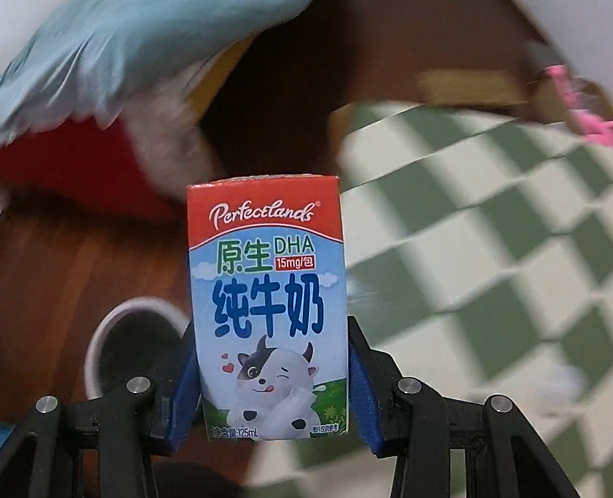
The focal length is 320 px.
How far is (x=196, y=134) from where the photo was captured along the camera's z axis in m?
0.550

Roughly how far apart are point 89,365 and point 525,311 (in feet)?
2.070

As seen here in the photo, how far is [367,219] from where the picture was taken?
0.300m

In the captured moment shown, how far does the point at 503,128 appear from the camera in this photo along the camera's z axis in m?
0.320

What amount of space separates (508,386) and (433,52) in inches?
52.42

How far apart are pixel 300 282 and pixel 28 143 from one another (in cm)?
99.8

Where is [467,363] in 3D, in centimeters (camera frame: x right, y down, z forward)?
(13.1, 9.1, 22.5)

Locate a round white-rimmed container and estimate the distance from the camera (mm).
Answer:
(130,345), 535 mm

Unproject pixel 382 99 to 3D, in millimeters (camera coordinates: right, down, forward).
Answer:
(267, -503, 995)

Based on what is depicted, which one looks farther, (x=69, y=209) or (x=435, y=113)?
(x=69, y=209)

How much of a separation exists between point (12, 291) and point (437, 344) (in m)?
1.541

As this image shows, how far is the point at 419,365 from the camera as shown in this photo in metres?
0.233

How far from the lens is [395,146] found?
13.15 inches

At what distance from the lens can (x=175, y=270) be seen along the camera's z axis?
0.840 meters

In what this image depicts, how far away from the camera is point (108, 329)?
485 mm

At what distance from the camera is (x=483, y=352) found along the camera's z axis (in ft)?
0.738

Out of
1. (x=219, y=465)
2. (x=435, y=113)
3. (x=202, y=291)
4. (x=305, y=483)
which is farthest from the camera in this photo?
(x=219, y=465)

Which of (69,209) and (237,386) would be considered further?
(69,209)
